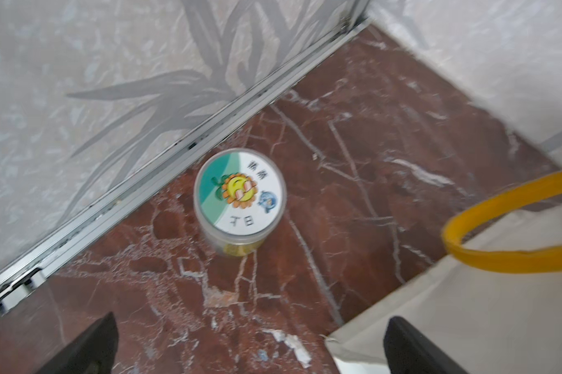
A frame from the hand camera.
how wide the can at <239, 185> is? 88 millimeters
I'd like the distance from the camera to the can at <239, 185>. 247 millimeters
